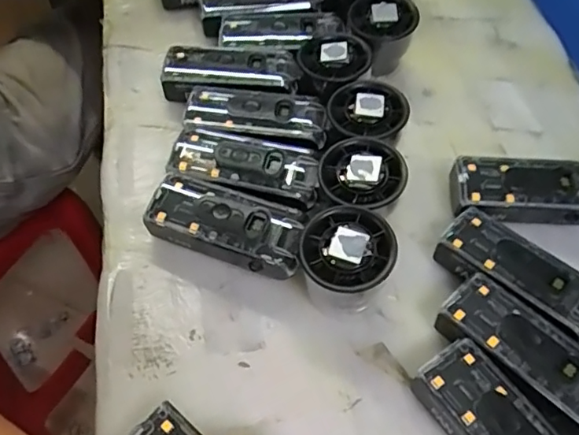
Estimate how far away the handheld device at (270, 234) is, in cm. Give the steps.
Edges: (154, 194), (390, 274)
Physical size ~ 16.7 cm
Apparent size = sqrt((390 - 154)**2 + (274 - 194)**2) = 249 px
Focal length ~ 550 px
Distance from the camera = focal length * physical size / apparent size = 550 * 16.7 / 249 = 36.9 cm
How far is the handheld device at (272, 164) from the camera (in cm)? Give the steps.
Edges: (166, 165), (408, 179)
Physical size ~ 17.4 cm
Apparent size = sqrt((408 - 166)**2 + (179 - 165)**2) = 242 px
Distance from the camera = focal length * physical size / apparent size = 550 * 17.4 / 242 = 39.5 cm
